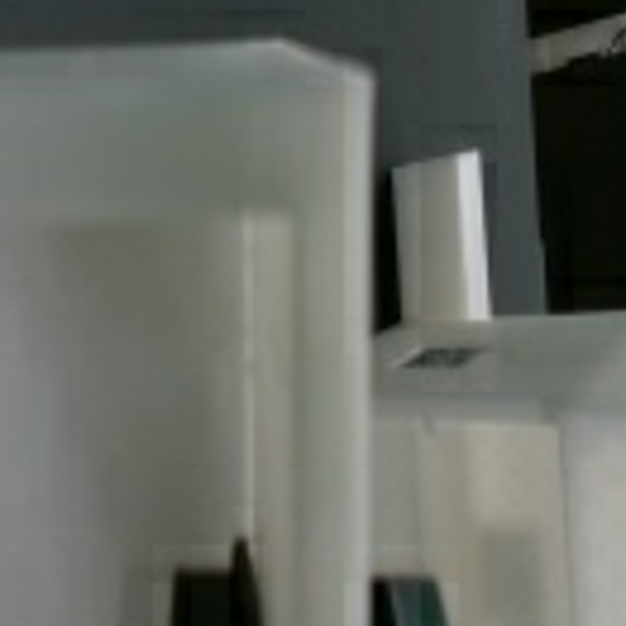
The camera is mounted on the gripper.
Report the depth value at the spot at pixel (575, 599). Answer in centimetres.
Looks like 20.1cm.
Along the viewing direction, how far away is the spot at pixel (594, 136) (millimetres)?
It's roughly 2835mm from the lens.
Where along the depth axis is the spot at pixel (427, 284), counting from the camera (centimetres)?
About 32.5cm.
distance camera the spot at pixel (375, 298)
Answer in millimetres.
Somewhere near 317mm.
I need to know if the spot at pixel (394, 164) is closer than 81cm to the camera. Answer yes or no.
yes
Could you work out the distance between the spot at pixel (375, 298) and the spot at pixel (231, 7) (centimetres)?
I'd say 10.4cm.
